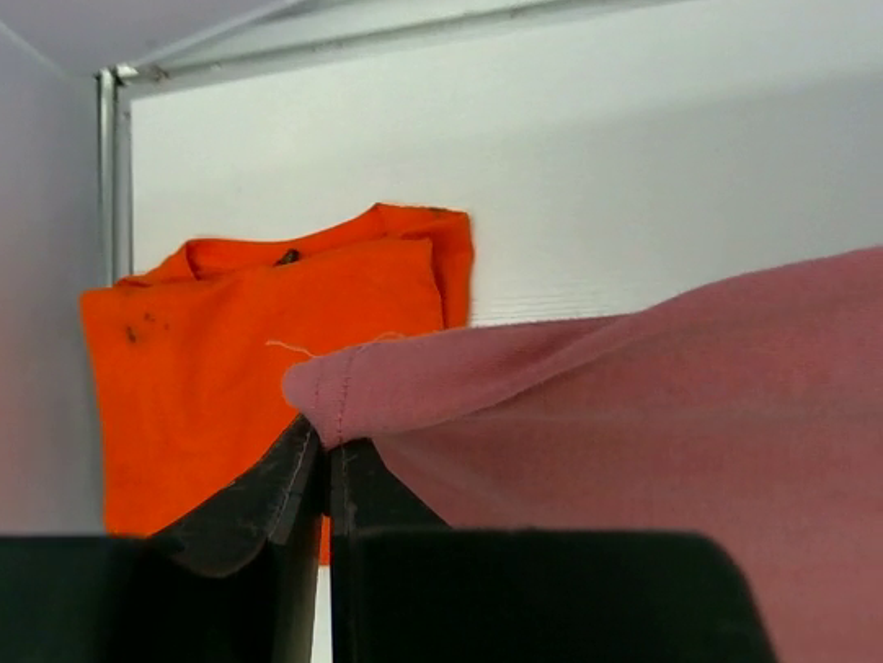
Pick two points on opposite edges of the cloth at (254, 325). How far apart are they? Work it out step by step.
Real size ≈ 27.4 cm
Endpoints: (101, 425), (434, 209)
Apparent size = √((434 - 101)² + (425 - 209)²) = 397 px
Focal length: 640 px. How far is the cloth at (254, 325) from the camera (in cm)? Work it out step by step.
Distance from the camera = focal length × real size / apparent size = 640 × 27.4 / 397 = 44.2 cm
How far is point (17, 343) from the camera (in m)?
0.443
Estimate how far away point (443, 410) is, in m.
0.151
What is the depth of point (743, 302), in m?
0.170
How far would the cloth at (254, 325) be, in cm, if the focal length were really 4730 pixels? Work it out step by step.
Distance from the camera = focal length × real size / apparent size = 4730 × 27.4 / 397 = 326.5 cm
